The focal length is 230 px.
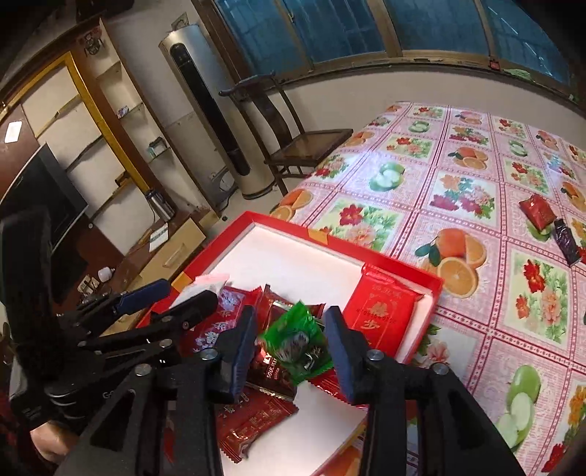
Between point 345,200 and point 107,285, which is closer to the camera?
point 345,200

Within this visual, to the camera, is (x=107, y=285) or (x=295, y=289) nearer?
(x=295, y=289)

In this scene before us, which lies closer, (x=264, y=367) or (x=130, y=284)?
(x=264, y=367)

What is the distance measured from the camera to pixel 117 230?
4.822 feet

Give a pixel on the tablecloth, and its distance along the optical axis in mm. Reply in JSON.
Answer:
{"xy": [458, 183], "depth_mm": 243}

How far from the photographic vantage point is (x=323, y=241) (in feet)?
0.759

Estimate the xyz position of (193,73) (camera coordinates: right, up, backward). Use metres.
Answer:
(-0.708, 1.335, -1.159)

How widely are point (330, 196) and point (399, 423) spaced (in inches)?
11.86

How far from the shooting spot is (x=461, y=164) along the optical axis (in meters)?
0.264

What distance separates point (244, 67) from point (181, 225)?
1485 mm

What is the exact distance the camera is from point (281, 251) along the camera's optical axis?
0.265m

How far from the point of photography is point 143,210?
63.34 inches

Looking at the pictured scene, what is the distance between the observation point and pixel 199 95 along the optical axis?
1300 millimetres

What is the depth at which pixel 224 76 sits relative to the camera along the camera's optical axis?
1.410 m

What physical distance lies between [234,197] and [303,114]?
1092 millimetres

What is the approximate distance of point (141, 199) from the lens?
156.4cm

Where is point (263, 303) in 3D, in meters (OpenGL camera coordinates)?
(-0.021, -0.042, -0.182)

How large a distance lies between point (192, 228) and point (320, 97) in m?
1.340
